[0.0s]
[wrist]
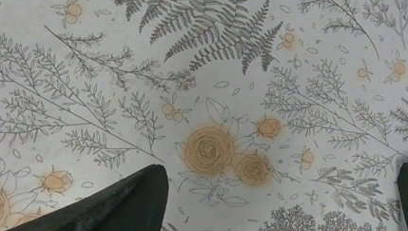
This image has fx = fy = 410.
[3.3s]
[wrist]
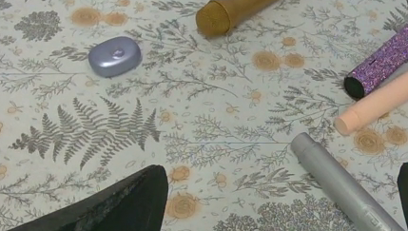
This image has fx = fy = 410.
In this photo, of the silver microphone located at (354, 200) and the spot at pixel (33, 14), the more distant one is the spot at pixel (33, 14).
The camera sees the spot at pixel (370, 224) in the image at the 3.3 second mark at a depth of 395 mm.
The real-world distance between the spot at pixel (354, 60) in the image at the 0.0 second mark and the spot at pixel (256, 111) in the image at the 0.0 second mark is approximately 109 mm.
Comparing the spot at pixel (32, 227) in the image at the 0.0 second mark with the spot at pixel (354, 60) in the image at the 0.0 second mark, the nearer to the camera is the spot at pixel (32, 227) in the image at the 0.0 second mark.
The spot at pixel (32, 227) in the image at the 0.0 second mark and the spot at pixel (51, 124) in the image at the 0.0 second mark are 255 mm apart.
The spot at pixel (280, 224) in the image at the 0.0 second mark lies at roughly 354 mm from the camera.
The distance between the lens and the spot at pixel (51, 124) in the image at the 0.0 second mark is 340 mm.
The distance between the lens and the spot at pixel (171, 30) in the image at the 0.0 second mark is 357 mm.
